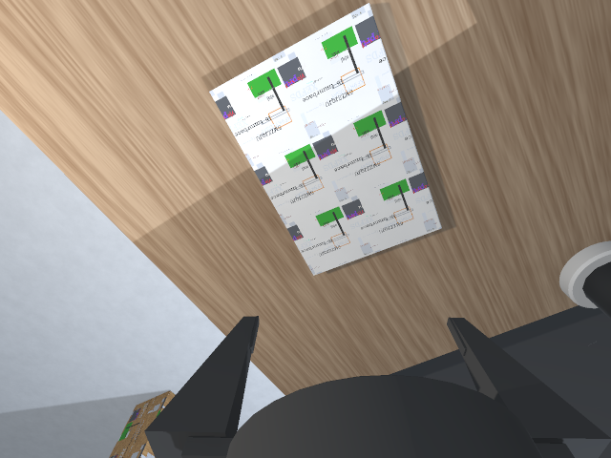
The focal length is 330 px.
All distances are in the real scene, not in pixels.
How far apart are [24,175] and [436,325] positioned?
142.0cm

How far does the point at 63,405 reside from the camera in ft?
5.901

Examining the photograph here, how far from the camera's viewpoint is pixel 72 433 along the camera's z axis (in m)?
1.923

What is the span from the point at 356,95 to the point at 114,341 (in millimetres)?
1696

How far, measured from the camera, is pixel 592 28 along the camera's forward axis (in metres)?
0.290

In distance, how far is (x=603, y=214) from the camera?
0.373 metres

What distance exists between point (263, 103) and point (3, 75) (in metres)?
0.261

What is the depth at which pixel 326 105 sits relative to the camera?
1.034 ft

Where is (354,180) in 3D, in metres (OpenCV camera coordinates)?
(0.053, -0.052, 0.350)

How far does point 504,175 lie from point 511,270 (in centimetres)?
13.3

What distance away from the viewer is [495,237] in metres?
0.391

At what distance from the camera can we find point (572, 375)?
52.5cm

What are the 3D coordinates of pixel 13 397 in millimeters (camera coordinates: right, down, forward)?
(-1590, 919, 1776)

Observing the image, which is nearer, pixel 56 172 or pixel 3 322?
pixel 56 172

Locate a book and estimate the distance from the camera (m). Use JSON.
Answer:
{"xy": [332, 143], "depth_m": 0.332}

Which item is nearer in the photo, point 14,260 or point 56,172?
point 56,172

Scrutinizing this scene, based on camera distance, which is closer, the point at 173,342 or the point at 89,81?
the point at 89,81

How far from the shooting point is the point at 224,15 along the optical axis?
294 mm
